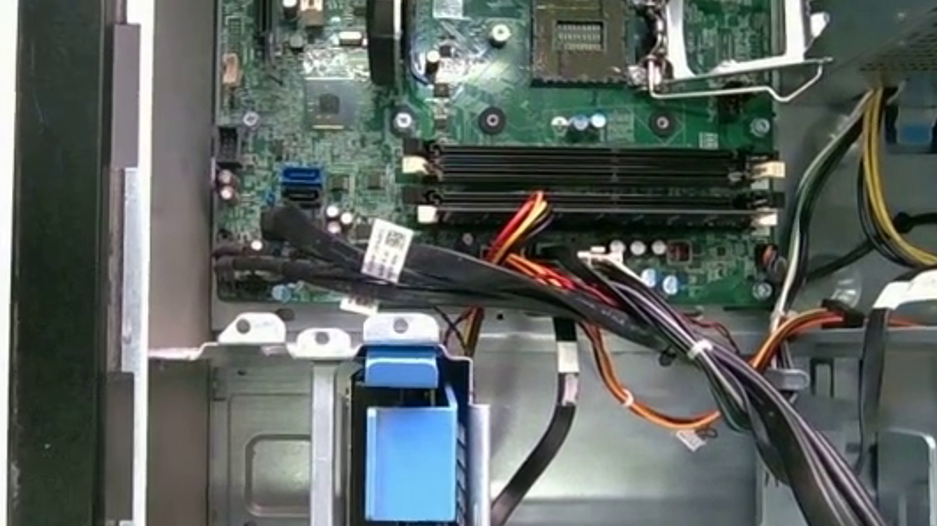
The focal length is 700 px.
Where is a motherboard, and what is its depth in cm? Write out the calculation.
Position in the image: (431, 52)
Edge pixels: (219, 100), (770, 100)
Size in the image = 770 − 219 = 551 px
Real size ≈ 24.1 cm
Depth = focal length × real size / size in the image = 700 × 24.1 / 551 = 30.6 cm
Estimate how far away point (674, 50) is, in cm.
29.9
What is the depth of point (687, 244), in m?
0.298
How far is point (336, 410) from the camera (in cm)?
16.6
